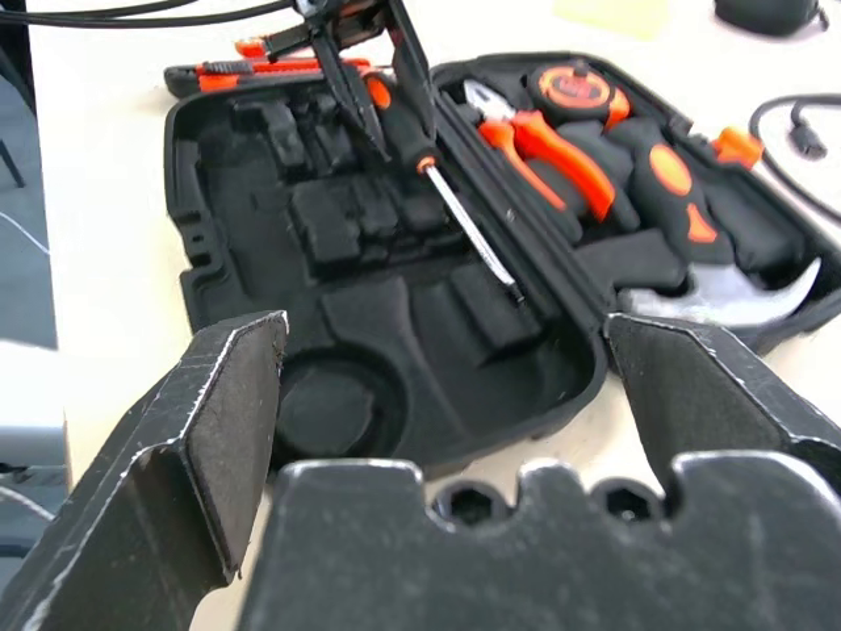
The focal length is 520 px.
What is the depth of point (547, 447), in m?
0.200
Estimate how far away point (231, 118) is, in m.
0.300
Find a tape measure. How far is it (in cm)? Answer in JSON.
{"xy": [570, 92], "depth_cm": 32.6}
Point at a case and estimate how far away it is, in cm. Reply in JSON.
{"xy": [413, 362], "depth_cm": 19.2}
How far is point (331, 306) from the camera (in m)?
0.209
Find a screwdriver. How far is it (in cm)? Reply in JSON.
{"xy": [413, 147], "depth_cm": 26.6}
